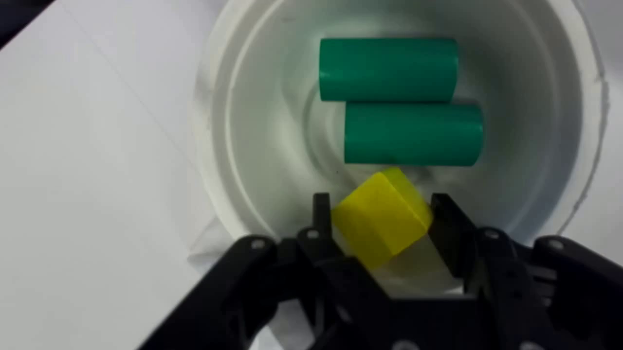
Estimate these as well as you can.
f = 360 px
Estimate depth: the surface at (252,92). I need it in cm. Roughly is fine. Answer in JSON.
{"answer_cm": 17}
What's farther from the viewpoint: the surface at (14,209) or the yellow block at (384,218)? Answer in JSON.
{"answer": "surface at (14,209)"}
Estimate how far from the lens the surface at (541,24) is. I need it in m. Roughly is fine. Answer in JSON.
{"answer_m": 0.14}
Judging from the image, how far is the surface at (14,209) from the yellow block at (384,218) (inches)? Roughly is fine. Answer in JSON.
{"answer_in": 9}
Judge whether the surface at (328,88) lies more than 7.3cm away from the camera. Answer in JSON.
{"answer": true}
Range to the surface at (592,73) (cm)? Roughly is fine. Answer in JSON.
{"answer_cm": 13}
